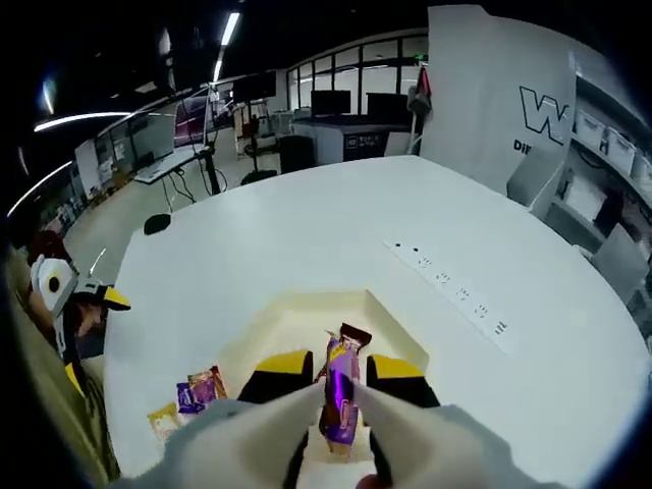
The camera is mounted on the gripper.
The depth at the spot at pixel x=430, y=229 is 41.5cm.
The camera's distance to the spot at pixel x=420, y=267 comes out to 33.2cm.
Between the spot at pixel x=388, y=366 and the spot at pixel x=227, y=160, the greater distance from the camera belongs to the spot at pixel x=227, y=160.
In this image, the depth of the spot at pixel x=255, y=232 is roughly 40.9cm.
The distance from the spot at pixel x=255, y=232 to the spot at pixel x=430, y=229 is 35.9cm.
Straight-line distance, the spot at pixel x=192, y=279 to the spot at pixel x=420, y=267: 38.7cm.
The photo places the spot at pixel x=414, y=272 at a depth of 32.4cm.
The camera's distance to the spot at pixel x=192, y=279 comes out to 31.0cm.
